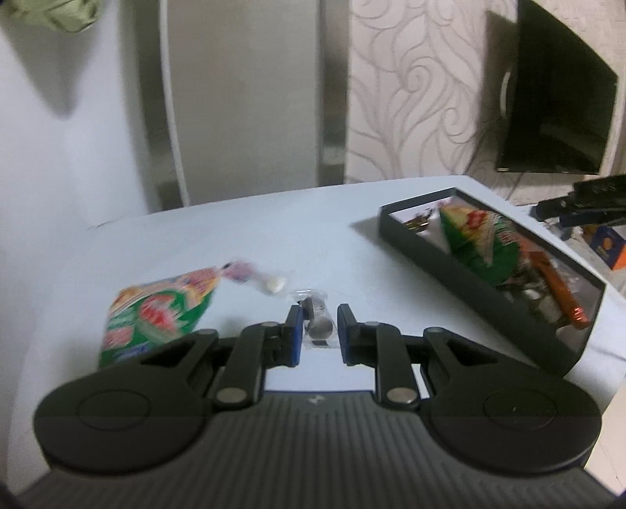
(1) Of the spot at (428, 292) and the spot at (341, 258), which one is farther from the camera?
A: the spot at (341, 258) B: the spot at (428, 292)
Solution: A
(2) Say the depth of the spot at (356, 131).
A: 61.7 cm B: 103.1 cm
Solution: A
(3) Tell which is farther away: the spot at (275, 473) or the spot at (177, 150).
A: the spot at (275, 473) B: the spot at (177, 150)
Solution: B
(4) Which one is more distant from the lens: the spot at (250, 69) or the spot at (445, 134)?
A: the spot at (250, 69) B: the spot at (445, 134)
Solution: B
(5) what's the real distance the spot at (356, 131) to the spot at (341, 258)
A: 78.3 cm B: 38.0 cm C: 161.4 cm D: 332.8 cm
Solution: B
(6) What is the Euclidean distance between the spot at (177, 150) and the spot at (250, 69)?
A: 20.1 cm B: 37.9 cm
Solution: A
